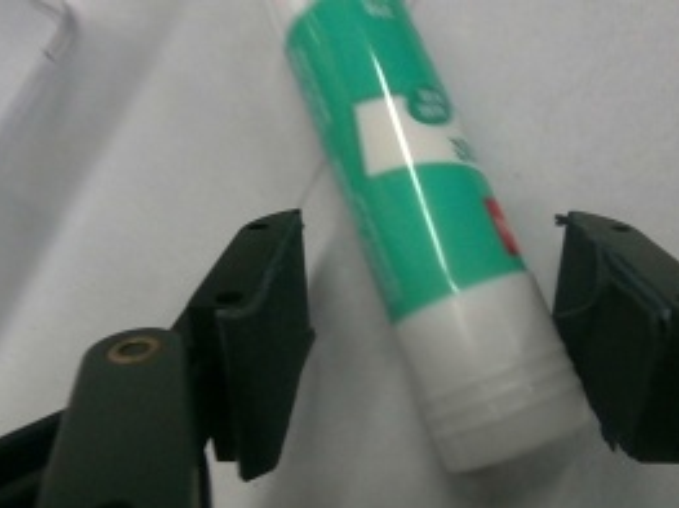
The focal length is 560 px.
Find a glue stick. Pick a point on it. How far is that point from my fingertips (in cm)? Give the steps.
Where the fingertips would meet: pixel (420, 285), depth ≈ 10.8 cm
Glue stick: pixel (502, 398), depth ≈ 8.3 cm
Forward = object depth − fingertip depth = 8.3 − 10.8 = -2.5 cm
Right of the fingertips ≈ 1.1 cm
Down from the fingertips ≈ 1.8 cm
Distance = √(forward² + right² + down²) = √((-2.5)² + 1.1² + 1.8²) = 3.3 cm
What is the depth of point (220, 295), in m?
0.074
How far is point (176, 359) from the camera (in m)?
0.068
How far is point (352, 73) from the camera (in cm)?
9.2
